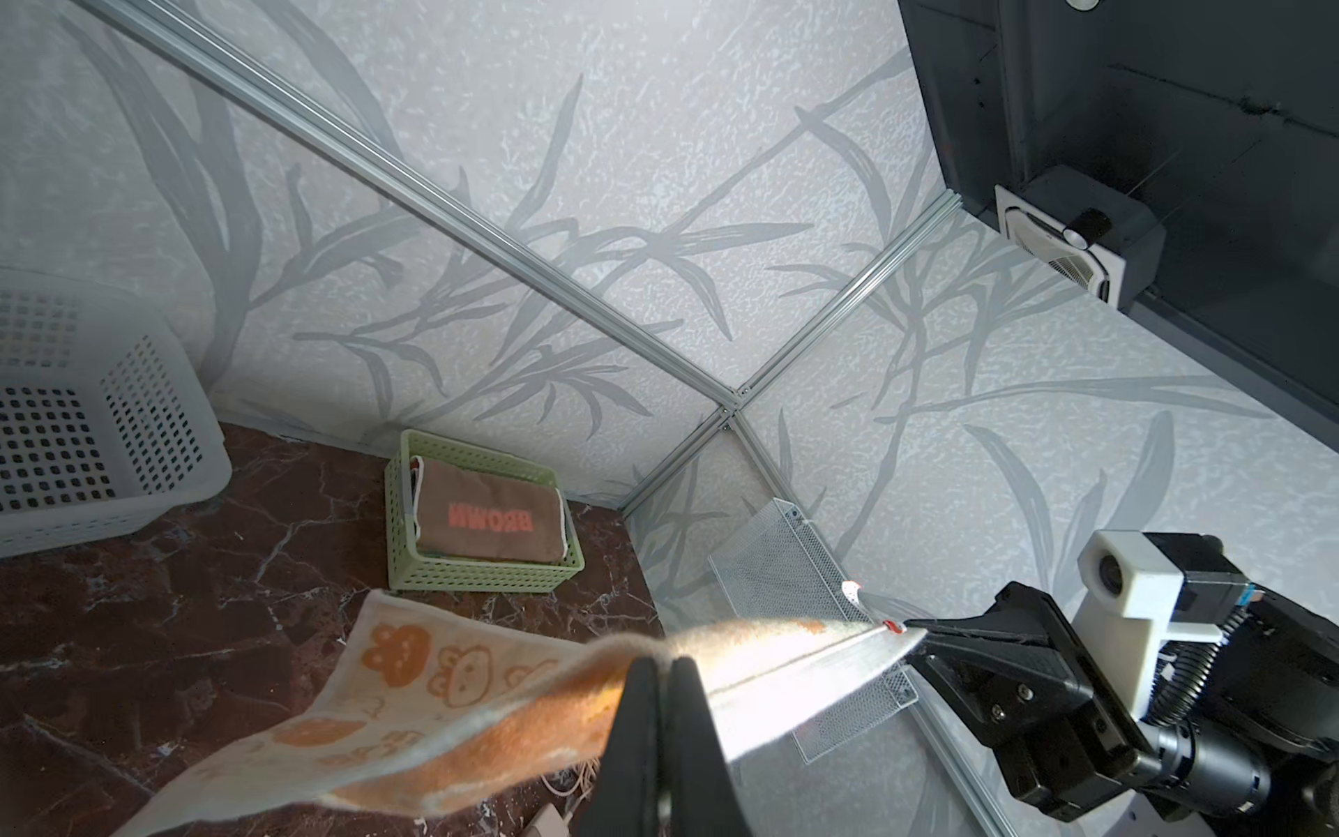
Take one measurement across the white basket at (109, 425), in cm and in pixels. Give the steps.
Actual span ≈ 24.2 cm
Opposite edges: (115, 291), (115, 535)
Span in the image = 535 − 291 = 244 px
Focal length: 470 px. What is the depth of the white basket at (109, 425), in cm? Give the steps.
Depth = focal length × actual span ÷ span in the image = 470 × 24.2 ÷ 244 = 46.6 cm
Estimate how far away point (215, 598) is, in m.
0.48
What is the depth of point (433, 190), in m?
0.55
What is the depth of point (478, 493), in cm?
74.5
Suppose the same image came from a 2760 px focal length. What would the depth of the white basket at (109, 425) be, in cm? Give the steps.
Depth = focal length × actual span ÷ span in the image = 2760 × 24.2 ÷ 244 = 273.7 cm
